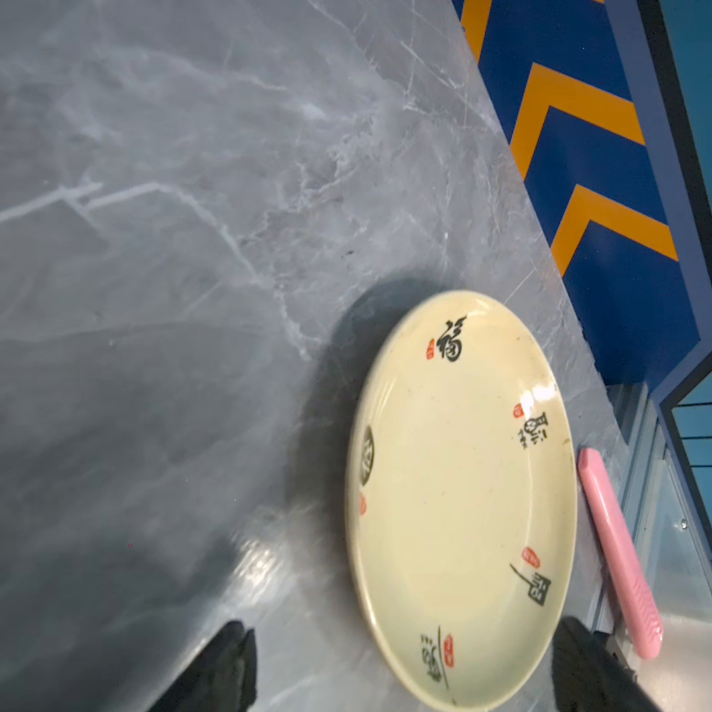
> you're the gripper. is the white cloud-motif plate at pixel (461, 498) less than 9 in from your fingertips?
yes
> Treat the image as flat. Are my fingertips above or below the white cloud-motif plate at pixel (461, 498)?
below
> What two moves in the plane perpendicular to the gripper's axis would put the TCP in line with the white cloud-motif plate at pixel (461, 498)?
1.0 in to the right and 1.5 in down
